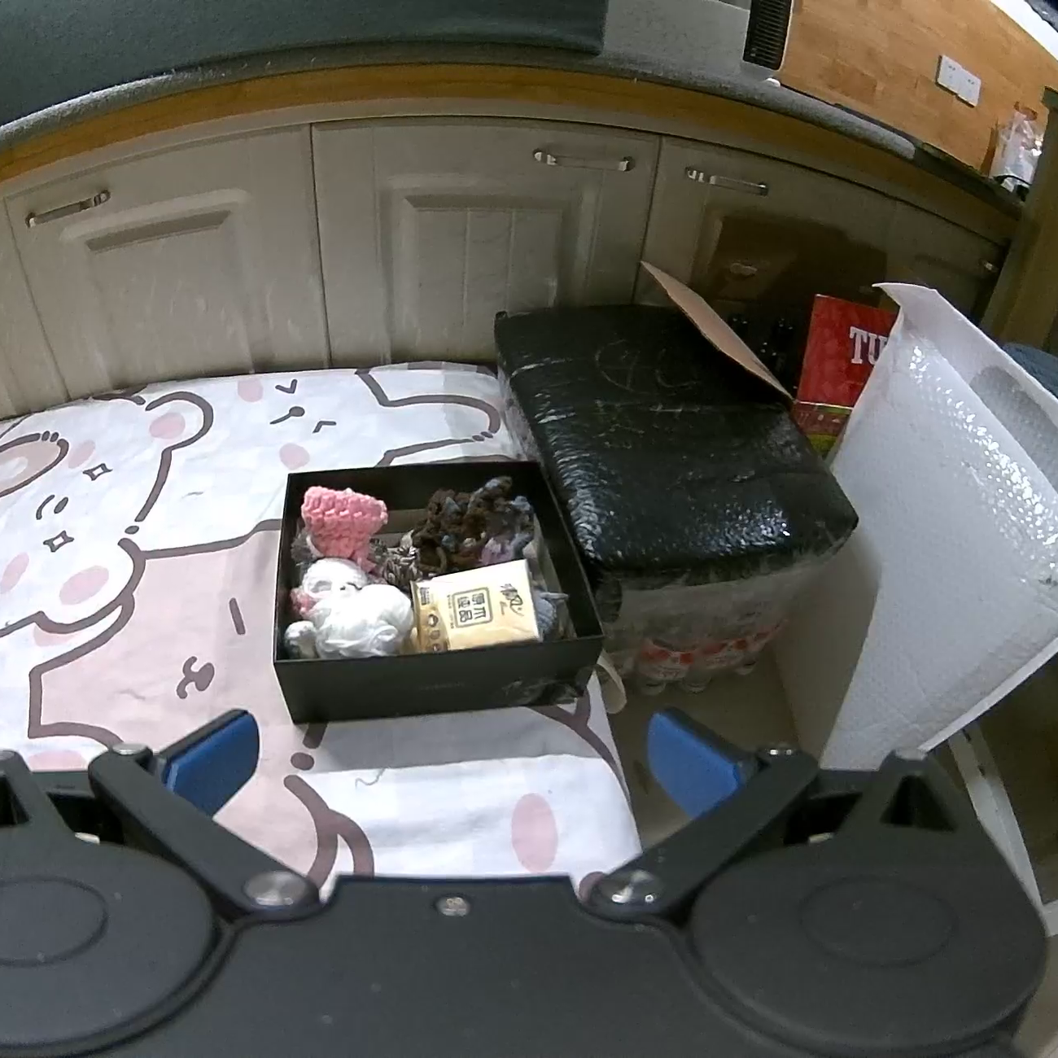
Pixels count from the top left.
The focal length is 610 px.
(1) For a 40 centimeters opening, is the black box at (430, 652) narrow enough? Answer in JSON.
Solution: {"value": true}
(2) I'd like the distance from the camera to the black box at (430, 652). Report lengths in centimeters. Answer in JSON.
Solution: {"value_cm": 34.2}
